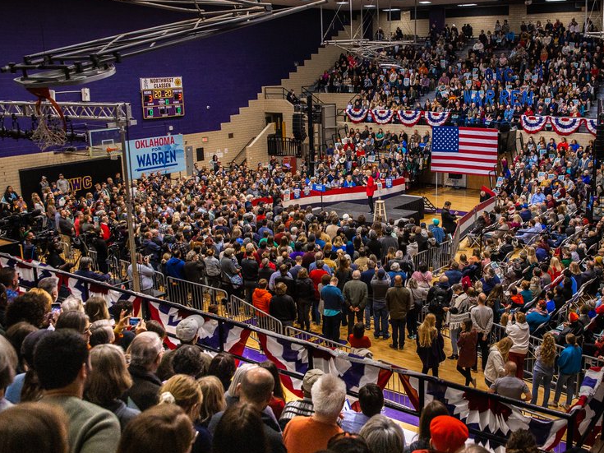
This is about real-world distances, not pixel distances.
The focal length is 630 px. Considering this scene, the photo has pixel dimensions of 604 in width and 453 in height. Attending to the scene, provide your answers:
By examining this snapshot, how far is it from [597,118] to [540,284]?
13.2 meters

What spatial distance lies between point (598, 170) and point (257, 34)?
56.2 feet

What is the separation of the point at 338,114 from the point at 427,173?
5511 millimetres

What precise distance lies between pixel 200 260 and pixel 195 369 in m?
7.77

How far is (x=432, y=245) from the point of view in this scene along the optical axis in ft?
48.5

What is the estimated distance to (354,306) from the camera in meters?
10.2

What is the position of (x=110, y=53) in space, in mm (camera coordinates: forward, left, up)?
(5874, 1698, 1555)

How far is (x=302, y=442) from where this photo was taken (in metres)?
3.54

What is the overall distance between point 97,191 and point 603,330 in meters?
16.6

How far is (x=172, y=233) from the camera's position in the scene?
14.6 m

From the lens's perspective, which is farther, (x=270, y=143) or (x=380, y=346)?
(x=270, y=143)

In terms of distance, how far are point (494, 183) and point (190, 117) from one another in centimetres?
1315

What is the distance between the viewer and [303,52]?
32.3 m

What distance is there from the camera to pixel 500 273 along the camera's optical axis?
1224 centimetres

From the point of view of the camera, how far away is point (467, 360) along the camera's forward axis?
8546mm

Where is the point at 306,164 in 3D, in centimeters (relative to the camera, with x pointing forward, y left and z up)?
(2763, -21, 271)

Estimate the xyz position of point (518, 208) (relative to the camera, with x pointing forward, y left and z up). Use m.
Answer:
(17.40, -6.11, 0.51)

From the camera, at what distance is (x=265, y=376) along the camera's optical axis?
3441 millimetres

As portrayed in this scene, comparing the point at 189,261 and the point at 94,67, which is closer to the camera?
the point at 94,67

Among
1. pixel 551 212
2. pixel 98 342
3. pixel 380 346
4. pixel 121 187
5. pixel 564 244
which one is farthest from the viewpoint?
pixel 121 187

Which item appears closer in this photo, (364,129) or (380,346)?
(380,346)

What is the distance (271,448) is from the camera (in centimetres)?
295

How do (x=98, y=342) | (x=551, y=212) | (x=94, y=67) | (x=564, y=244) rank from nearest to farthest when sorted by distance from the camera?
(x=98, y=342) < (x=94, y=67) < (x=564, y=244) < (x=551, y=212)
